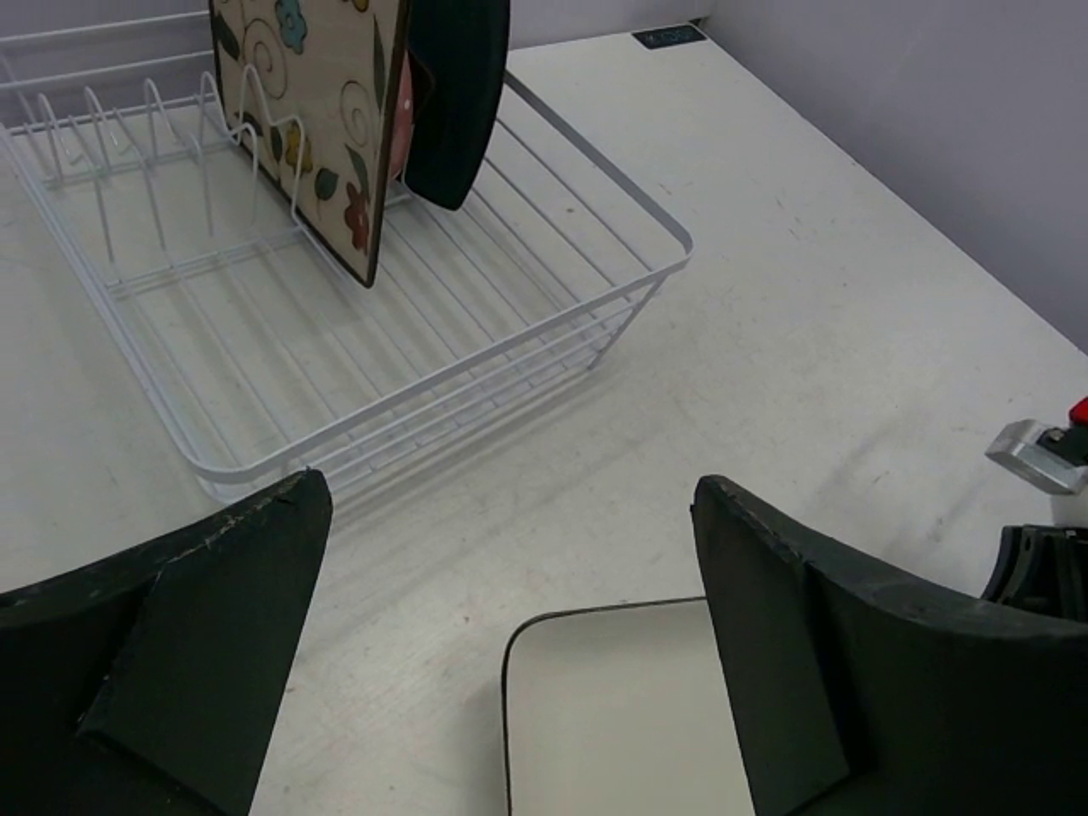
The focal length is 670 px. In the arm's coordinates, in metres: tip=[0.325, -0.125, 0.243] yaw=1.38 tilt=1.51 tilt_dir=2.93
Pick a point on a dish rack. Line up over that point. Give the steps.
Dish rack: at (277, 366)
Spot straight below the gripper: (403, 708)
Offset right in the picture ≈ -0.102 m
Offset up in the picture ≈ 0.194 m
Picture right, in the arm's axes = (cos(yaw), sin(yaw)) = (cos(1.38), sin(1.38)) = (0.190, 0.982)
Picture up, in the arm's axes = (-sin(yaw), cos(yaw)) = (-0.982, 0.190)
Move = offset right × picture right + offset up × picture up = -0.102 × (0.190, 0.982) + 0.194 × (-0.982, 0.190) = (-0.210, -0.063) m
Goal = tip + move = (0.325, -0.125) + (-0.210, -0.063) = (0.115, -0.188) m
Distance to move = √((-0.210)² + (-0.063)²) = 0.219 m
Lined up already (within 0.02 m)? 0.219 ≥ 0.02, so no
